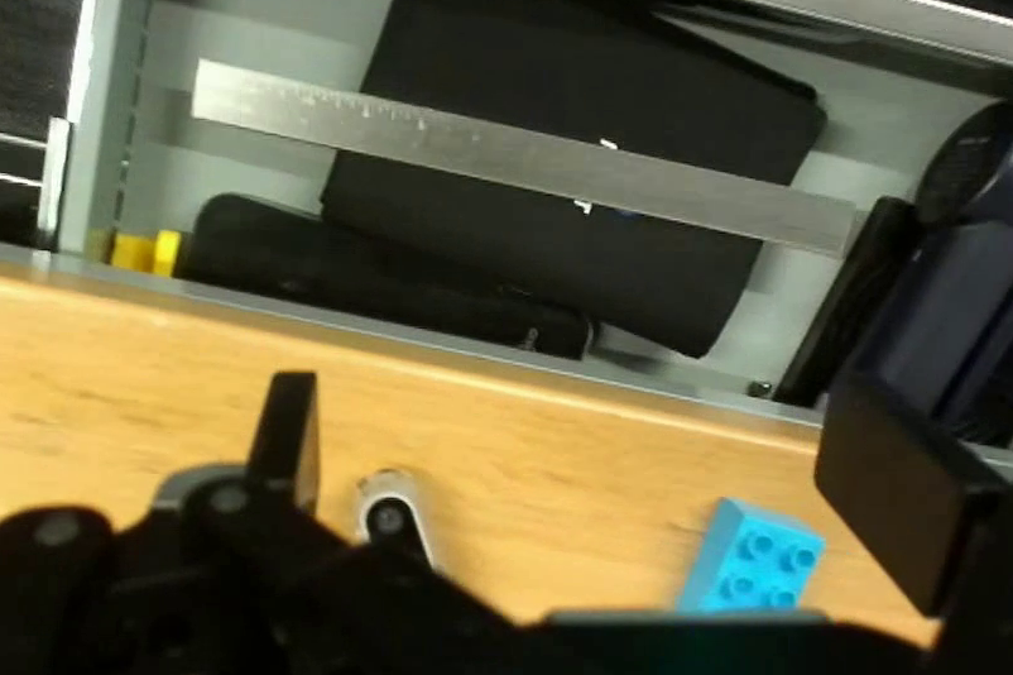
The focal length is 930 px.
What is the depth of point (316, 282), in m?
0.460
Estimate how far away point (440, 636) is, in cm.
8.3
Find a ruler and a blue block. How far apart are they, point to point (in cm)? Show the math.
Ruler: at (421, 137), depth ≈ 45.0 cm
Blue block: at (763, 550), depth ≈ 32.4 cm
Gap in the image plane ≈ 21.1 cm
Depth gap = 45.0 - 32.4 = 12.6 cm
Distance = √(gap in the image plane² + depth gap²) = √(21.1² + 12.6²) = 24.6 cm
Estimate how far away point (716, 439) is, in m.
0.332
